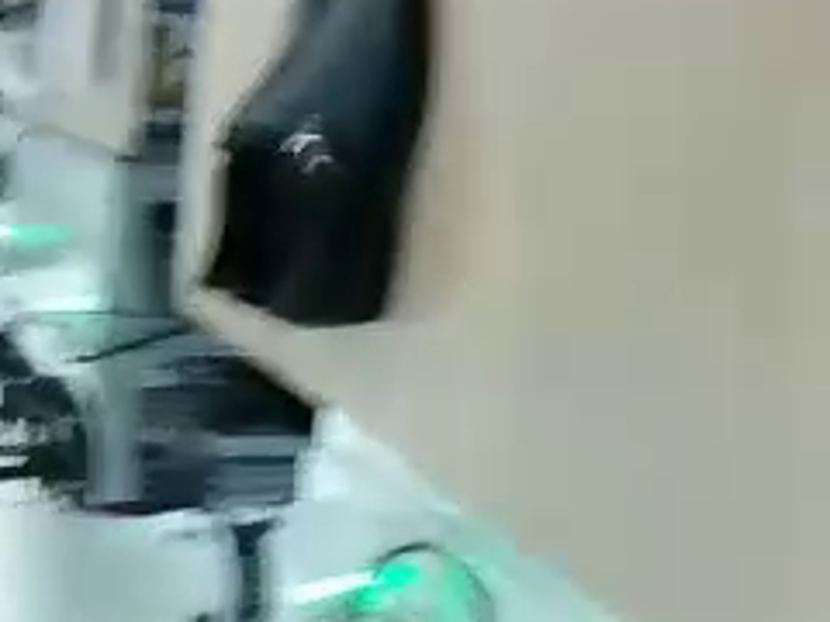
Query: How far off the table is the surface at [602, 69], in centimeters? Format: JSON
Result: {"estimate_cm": 0.0}
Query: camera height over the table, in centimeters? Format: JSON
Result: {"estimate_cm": 38.2}
